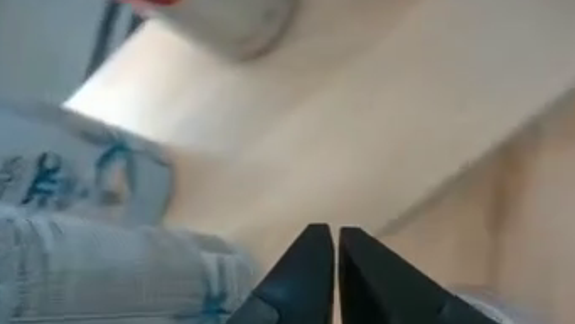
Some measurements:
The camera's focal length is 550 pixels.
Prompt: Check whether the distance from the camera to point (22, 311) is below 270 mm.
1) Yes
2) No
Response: 1

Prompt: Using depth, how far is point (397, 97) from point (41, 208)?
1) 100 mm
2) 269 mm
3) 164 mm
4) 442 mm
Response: 3

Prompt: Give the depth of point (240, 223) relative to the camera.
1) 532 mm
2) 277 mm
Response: 2

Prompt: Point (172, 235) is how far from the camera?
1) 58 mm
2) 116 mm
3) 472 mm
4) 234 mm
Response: 4

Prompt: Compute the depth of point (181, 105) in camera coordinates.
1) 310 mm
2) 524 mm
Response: 1

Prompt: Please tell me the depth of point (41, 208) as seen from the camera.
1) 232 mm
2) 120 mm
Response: 1

